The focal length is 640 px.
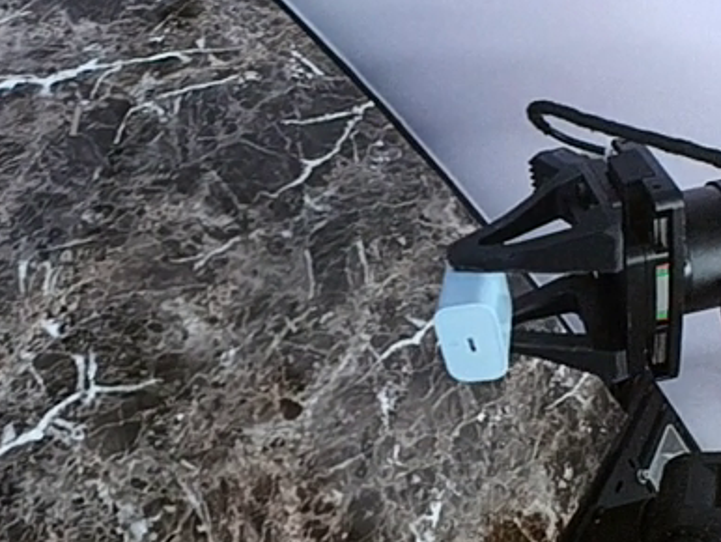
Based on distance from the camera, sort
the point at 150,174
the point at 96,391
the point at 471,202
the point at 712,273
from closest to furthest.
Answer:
1. the point at 712,273
2. the point at 96,391
3. the point at 150,174
4. the point at 471,202

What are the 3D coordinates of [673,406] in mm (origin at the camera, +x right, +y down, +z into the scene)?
(366, 151, 676)

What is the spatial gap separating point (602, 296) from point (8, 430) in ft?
1.10

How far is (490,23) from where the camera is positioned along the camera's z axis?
1.956 feet

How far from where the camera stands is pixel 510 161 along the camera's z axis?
66.0 cm

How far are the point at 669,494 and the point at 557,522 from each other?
11.0cm

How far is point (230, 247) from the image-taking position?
0.47 metres

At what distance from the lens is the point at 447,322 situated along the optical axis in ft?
0.90

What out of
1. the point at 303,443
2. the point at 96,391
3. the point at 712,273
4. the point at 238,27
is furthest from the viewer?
the point at 238,27

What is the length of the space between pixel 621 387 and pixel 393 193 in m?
0.32

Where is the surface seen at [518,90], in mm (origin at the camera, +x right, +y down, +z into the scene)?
(161, -179, 616)

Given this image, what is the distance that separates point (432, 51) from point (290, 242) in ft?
0.95

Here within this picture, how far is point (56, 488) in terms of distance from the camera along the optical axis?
1.076 ft

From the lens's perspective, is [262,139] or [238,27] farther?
[238,27]

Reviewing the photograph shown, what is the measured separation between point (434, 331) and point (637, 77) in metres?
0.30

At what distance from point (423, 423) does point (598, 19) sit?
0.39 metres

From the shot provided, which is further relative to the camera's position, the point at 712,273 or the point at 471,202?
the point at 471,202

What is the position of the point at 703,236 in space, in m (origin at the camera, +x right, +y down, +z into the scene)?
(0.150, -0.015, 0.255)

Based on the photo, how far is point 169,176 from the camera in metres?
0.47

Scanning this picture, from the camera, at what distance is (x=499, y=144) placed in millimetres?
659

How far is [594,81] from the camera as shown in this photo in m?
0.56

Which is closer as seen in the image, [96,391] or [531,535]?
[96,391]

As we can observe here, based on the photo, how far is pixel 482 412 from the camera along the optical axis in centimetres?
51.9
